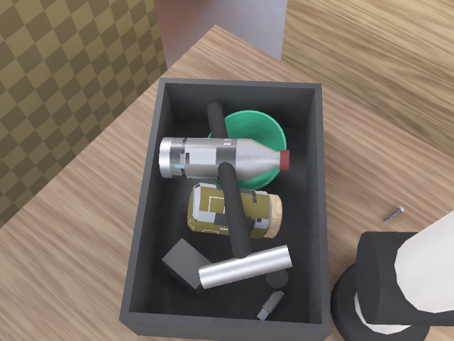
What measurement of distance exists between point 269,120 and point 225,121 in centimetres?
7.1

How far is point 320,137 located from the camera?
69.2 cm

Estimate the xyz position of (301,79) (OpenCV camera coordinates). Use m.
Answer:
(0.144, -0.174, 0.894)

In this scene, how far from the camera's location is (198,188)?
62.9cm

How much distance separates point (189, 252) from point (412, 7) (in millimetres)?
731

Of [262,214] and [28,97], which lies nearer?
[262,214]

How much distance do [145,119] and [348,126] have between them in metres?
0.371

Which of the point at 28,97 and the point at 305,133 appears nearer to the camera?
the point at 305,133

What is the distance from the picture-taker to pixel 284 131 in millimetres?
836

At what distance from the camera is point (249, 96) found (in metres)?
0.765

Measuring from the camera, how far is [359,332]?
0.642m

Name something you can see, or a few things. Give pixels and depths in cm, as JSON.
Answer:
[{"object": "block", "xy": [186, 266], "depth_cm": 66.5}, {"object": "bottle", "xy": [216, 153], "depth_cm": 66.1}]

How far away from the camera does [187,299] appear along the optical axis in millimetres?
700

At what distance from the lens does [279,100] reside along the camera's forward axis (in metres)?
0.768

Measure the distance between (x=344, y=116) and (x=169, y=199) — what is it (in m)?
0.352

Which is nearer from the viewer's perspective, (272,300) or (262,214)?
(262,214)

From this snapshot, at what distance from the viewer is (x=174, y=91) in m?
0.766

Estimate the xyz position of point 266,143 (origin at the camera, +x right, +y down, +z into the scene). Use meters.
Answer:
(0.064, -0.043, 0.754)
